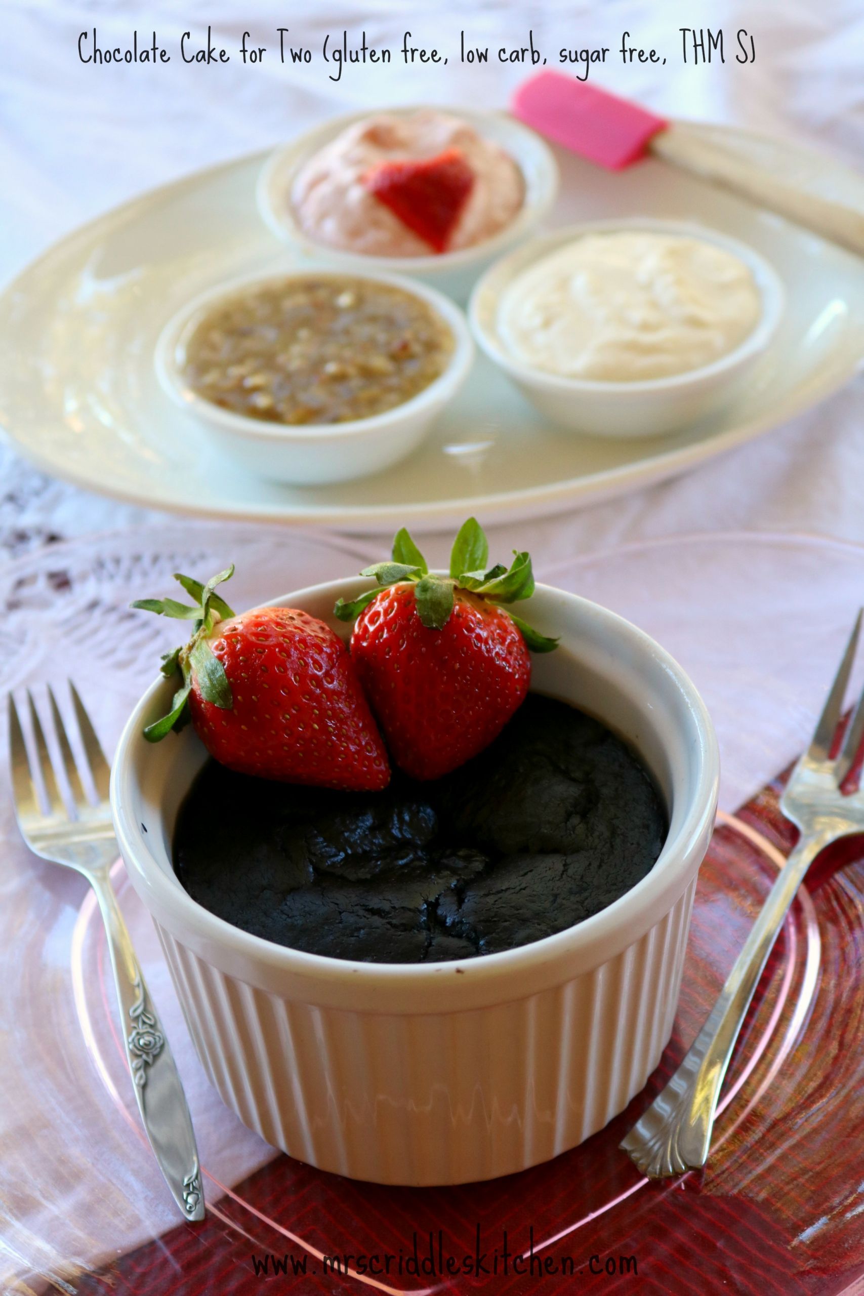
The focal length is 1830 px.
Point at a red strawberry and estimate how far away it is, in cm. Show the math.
Pixel: (442, 651)
Opposite edges: (429, 778), (470, 519)
Apparent span = √((470 - 429)² + (778 - 519)²) = 262 px
Real span ≈ 5.0 cm
Depth = focal length × real span / apparent span = 1830 × 5.0 / 262 = 34.9 cm
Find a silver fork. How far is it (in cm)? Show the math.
Pixel: (95, 864)
Opposite edges: (29, 693), (200, 1218)
Apparent span = √((200 - 29)² + (1218 - 693)²) = 552 px
Real span ≈ 11.2 cm
Depth = focal length × real span / apparent span = 1830 × 11.2 / 552 = 37.1 cm
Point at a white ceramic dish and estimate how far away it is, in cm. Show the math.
Pixel: (443, 1020)
Opposite edges: (220, 1088), (712, 808)
Apparent span = √((712 - 220)² + (1088 - 808)²) = 566 px
Real span ≈ 10.1 cm
Depth = focal length × real span / apparent span = 1830 × 10.1 / 566 = 32.7 cm
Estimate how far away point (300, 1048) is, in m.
0.322
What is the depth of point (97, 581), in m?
0.487
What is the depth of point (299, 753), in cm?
34.1
